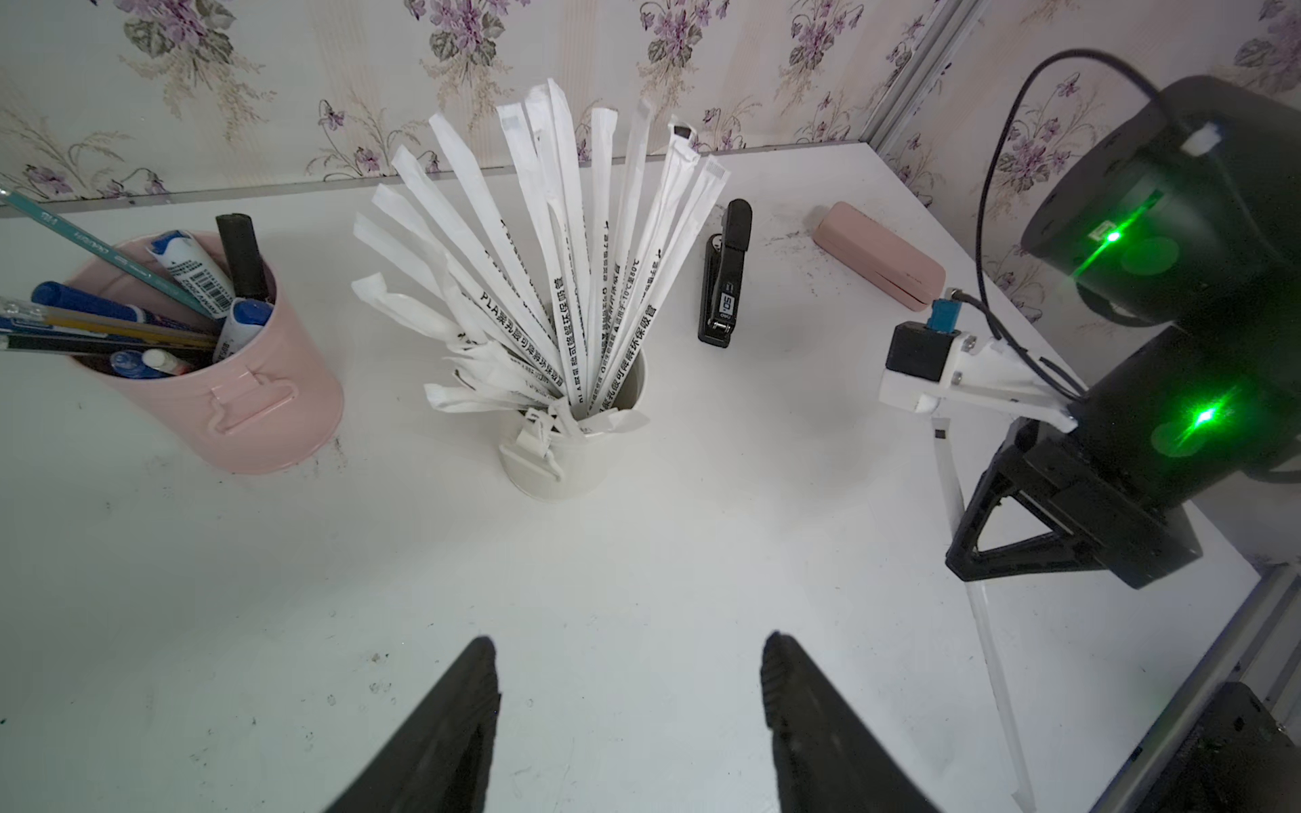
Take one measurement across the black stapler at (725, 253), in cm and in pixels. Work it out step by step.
True size ≈ 15.0 cm
Edges: (712, 344), (734, 199)
Apparent size = √((734 − 712)² + (344 − 199)²) = 147 px
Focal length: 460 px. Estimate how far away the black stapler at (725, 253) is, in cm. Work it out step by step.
Distance from the camera = focal length × true size / apparent size = 460 × 15.0 / 147 = 46.9 cm
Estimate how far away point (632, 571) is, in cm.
33.9
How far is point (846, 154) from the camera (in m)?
0.715
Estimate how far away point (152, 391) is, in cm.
21.9
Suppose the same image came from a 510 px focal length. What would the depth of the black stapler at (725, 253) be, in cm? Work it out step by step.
Distance from the camera = focal length × true size / apparent size = 510 × 15.0 / 147 = 52.0 cm
